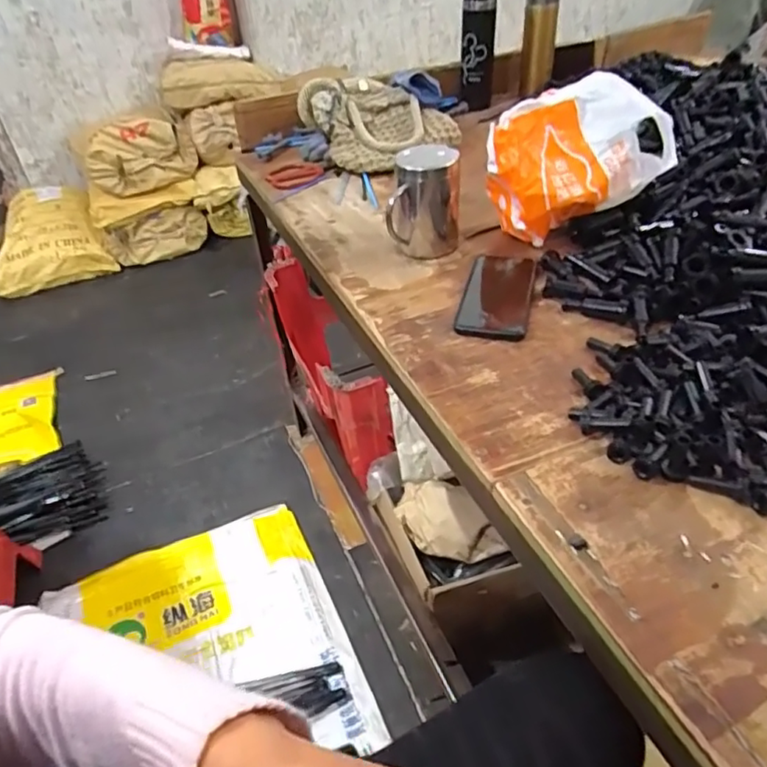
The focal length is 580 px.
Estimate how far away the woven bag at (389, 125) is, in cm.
98.9
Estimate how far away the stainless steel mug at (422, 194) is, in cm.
72.2
